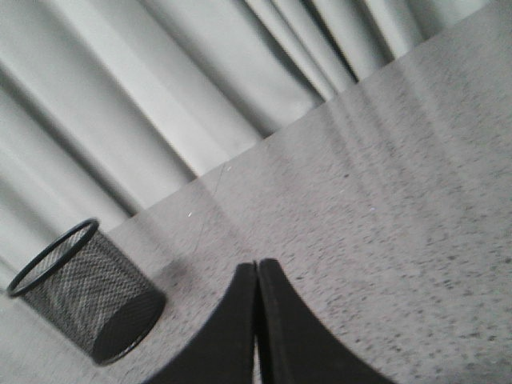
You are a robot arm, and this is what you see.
Input: I'm teleoperating. How do I nudge the gripper in its own frame to get to the bucket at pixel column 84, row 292 (cm)?
Output: 13.5 left / 11.8 down / 16.4 forward
